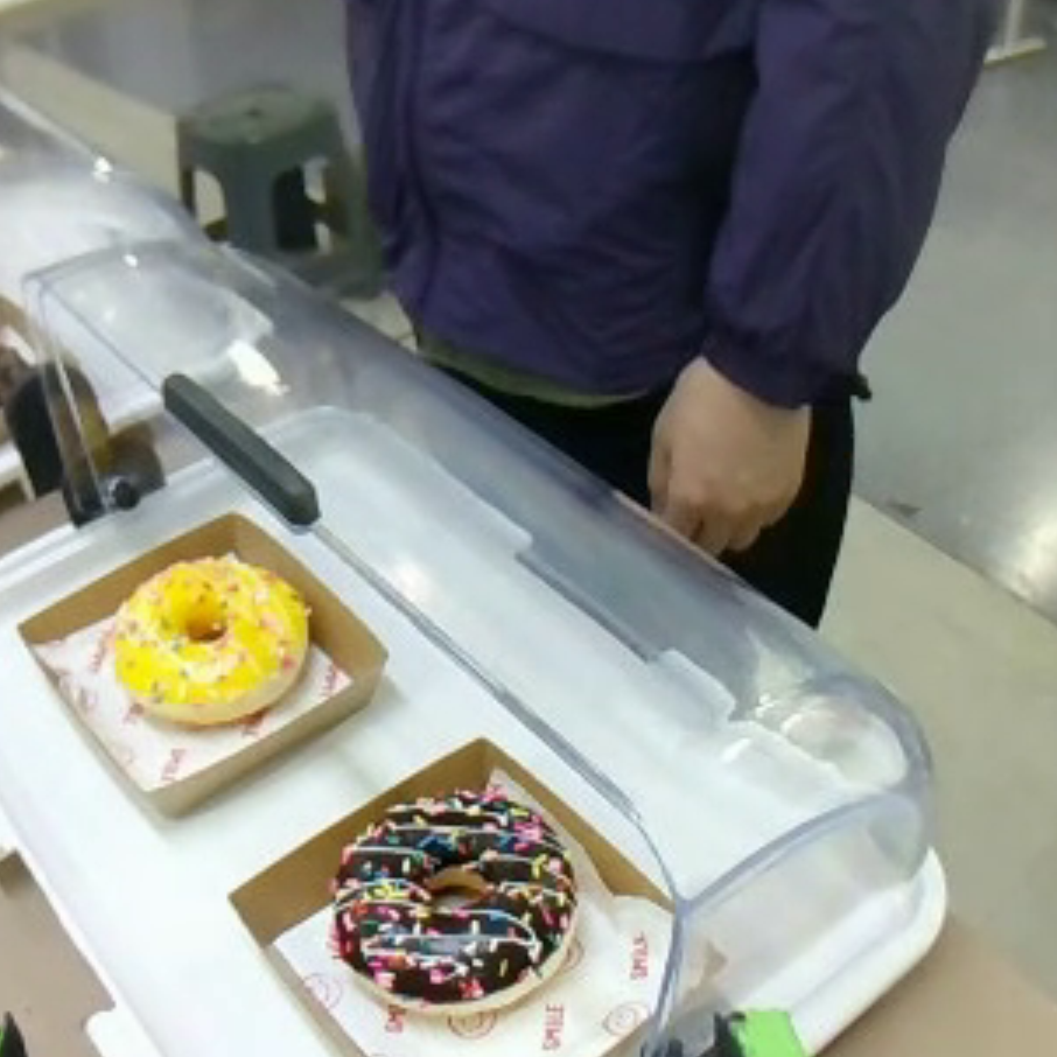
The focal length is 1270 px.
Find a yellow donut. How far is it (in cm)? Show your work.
Position in the image: (215, 638)
Edge pixels: (113, 640), (306, 640)
Size in the image = 306 - 113 = 193 px
True size ≈ 9.2 cm
Distance = focal length * true size / size in the image = 1270 * 9.2 / 193 = 60.5 cm
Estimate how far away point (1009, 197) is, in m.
2.646
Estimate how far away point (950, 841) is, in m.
1.447
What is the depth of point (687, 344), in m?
0.728
